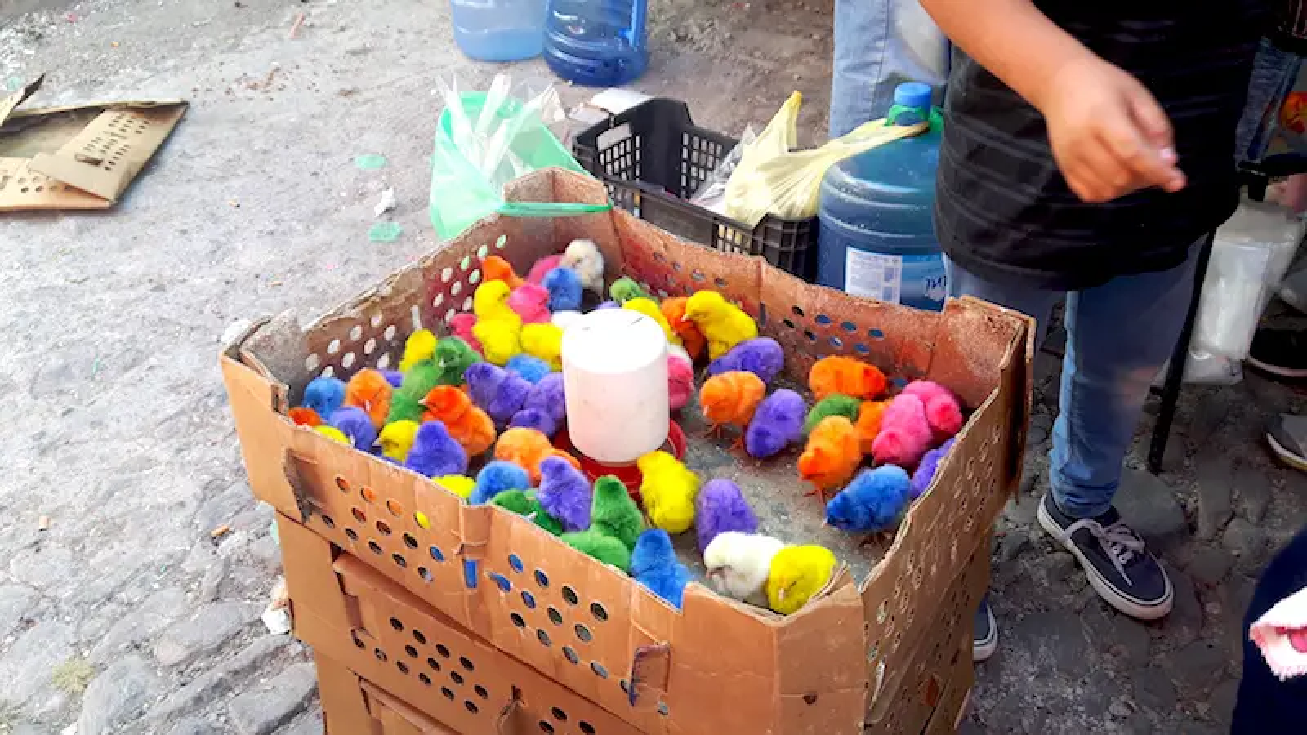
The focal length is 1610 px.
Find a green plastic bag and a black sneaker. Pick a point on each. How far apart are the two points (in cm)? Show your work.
Green plastic bag: at (495, 154), depth ≈ 304.8 cm
Black sneaker: at (1113, 561), depth ≈ 259.6 cm
Difference in the image plane ≈ 125.9 cm
Depth difference = 304.8 - 259.6 = 45.2 cm
Straight-line distance = √(difference in the image plane² + depth difference²) = √(125.9² + 45.2²) = 133.8 cm
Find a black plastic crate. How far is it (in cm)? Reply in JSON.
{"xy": [673, 175], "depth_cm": 321.0}
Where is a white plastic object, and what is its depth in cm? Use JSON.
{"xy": [616, 384], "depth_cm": 198.7}
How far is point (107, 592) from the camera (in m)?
2.667
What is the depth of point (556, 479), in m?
2.008
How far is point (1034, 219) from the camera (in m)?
2.092
